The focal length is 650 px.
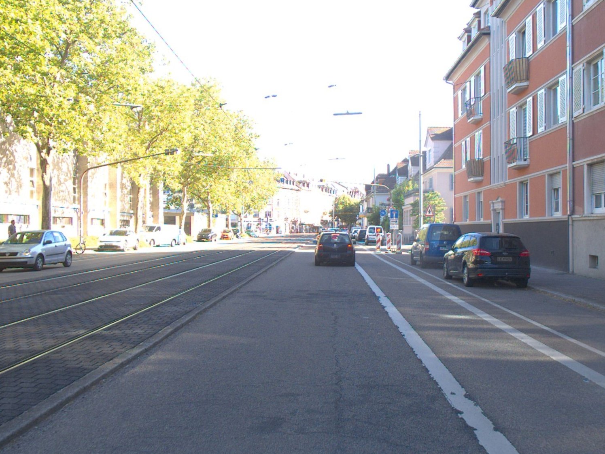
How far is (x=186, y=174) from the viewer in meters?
65.8

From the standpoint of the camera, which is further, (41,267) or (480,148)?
(480,148)

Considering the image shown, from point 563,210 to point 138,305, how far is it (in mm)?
16165

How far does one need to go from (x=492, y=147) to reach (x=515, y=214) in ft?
16.6

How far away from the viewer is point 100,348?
26.2 feet

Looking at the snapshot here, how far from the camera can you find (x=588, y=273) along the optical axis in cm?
2023

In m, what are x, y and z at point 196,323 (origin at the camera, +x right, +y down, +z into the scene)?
(-1.69, 1.48, 10.59)

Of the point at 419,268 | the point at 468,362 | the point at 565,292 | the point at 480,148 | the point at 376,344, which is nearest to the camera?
the point at 468,362

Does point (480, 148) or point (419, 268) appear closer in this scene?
point (419, 268)

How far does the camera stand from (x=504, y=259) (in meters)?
17.4

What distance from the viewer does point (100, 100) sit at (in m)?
42.8

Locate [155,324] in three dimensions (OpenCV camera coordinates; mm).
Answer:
(-2171, 1373, 9823)

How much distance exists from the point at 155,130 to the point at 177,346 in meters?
49.9

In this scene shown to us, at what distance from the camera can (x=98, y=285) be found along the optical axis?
655 inches

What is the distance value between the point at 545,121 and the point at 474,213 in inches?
495

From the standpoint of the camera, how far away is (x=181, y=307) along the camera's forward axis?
39.1 feet

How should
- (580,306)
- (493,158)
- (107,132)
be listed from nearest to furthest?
(580,306) → (493,158) → (107,132)

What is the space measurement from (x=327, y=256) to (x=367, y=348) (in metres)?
17.9

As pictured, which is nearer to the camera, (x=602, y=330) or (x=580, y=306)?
(x=602, y=330)

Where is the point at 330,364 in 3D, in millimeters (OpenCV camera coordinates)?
(321, 1496, 7455)

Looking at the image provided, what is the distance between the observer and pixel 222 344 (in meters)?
8.76

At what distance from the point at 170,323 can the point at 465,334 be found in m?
4.47

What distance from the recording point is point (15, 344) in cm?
816
